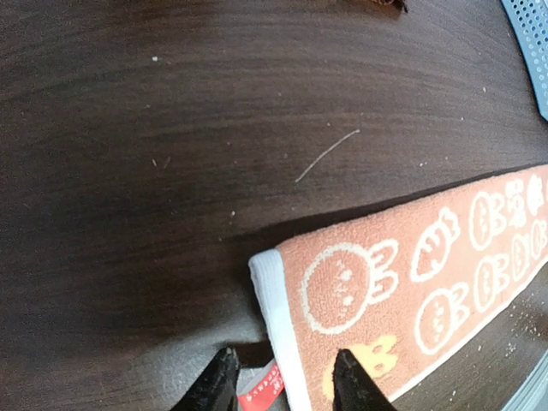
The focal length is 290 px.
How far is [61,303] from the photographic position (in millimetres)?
104

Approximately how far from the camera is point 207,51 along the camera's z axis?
13.5 centimetres

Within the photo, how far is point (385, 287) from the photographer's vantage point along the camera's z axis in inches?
6.39

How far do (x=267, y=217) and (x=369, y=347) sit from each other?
10.1cm

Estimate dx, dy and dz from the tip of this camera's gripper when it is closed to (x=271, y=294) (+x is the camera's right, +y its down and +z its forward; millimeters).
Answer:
(-6, -15, 39)

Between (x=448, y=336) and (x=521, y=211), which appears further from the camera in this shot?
(x=521, y=211)

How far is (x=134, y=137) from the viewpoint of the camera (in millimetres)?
120

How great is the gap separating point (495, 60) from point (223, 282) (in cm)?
39.9

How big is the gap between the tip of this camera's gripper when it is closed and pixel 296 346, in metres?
0.045

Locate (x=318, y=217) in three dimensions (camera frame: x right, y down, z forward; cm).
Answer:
(2.0, 0.1, 15.4)

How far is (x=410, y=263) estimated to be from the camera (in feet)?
0.560

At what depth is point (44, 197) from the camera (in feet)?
0.338

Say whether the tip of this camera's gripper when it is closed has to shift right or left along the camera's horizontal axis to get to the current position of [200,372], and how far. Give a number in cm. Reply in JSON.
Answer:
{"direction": "left", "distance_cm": 4.1}

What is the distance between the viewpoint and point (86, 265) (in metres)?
0.110

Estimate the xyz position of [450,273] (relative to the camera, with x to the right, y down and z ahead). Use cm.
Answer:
(12.6, 4.4, 18.5)

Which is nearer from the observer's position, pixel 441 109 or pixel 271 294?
pixel 271 294

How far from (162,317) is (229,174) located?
0.248ft

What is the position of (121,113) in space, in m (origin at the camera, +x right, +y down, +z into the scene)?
(-0.077, -0.048, 0.118)

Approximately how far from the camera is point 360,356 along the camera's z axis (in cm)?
15.4

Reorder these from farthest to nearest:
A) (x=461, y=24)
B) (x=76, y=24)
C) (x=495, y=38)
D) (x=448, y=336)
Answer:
(x=495, y=38), (x=461, y=24), (x=448, y=336), (x=76, y=24)

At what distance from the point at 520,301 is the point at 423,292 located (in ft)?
0.705

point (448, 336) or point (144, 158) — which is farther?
point (448, 336)

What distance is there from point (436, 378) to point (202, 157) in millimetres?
242

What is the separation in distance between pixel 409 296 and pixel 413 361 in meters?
0.051

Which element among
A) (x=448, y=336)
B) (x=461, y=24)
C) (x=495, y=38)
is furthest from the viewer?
(x=495, y=38)

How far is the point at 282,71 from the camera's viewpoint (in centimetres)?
15.0

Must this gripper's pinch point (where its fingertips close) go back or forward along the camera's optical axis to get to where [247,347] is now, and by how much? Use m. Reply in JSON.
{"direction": "forward", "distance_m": 0.043}
